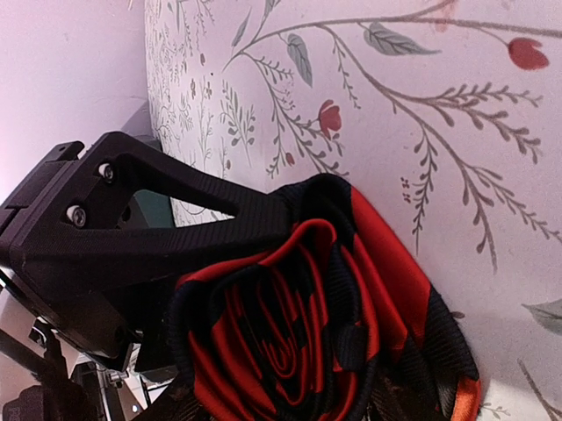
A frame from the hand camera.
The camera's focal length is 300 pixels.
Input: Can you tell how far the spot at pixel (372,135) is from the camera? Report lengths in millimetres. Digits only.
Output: 77
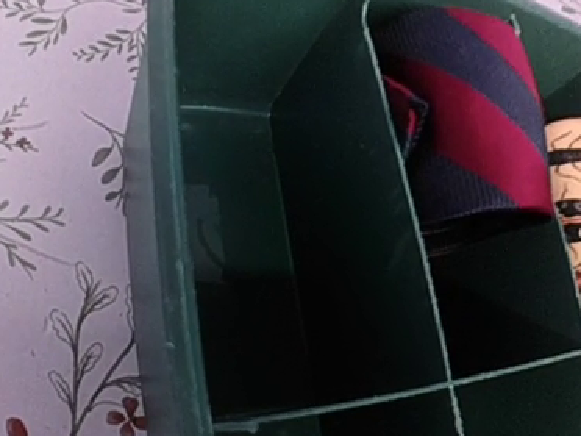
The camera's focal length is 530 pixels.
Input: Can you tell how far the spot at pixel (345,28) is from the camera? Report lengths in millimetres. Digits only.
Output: 149
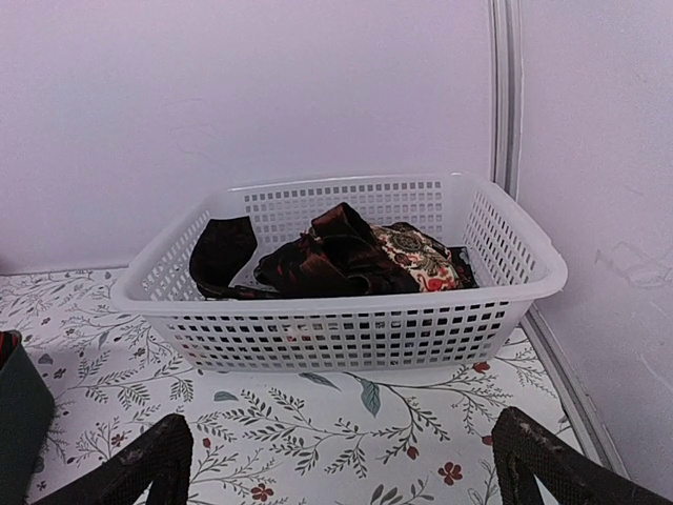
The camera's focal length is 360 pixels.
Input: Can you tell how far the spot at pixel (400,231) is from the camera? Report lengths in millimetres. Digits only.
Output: 363
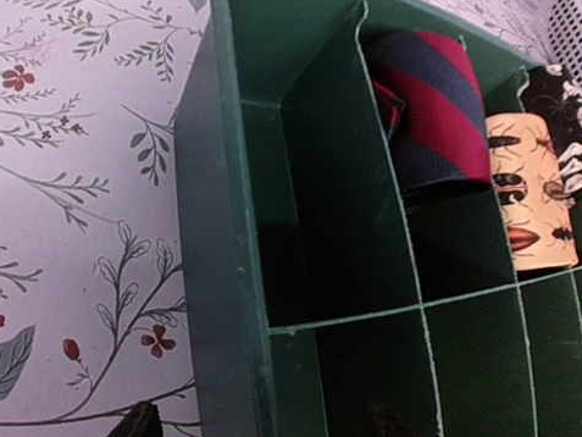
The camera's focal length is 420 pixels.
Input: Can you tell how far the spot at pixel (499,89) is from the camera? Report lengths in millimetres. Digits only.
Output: 208
